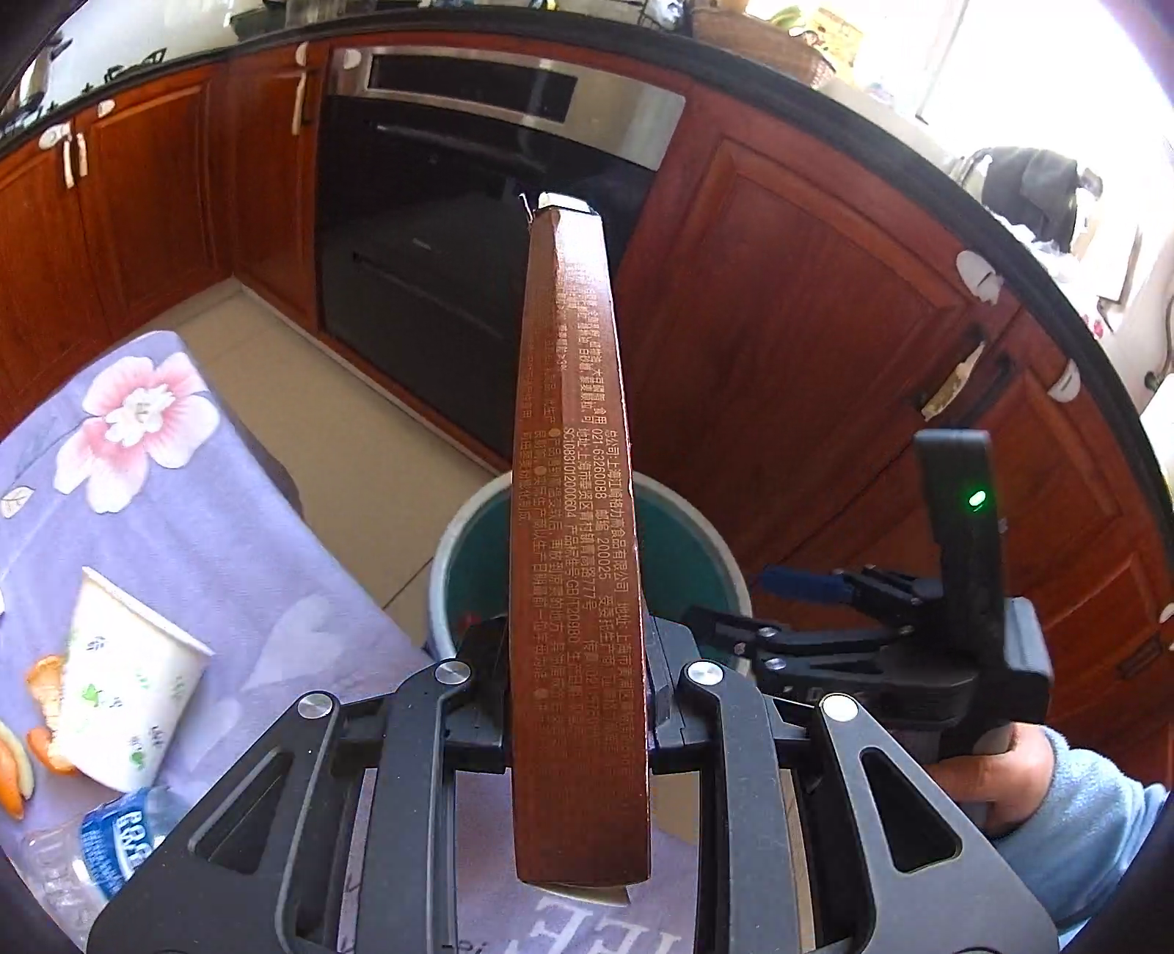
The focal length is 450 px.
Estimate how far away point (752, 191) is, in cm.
32.6
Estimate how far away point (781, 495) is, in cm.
51.1
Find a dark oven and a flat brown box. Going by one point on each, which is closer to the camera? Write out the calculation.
Dark oven: pixel (456, 241), depth: about 53.1 cm
Flat brown box: pixel (580, 528), depth: about 7.8 cm
Comparison: 7.8 < 53.1
Answer: flat brown box
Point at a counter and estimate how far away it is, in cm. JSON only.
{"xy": [220, 515], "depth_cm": 19.4}
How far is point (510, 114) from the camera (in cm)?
38.0
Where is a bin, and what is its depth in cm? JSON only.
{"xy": [680, 557], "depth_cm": 38.0}
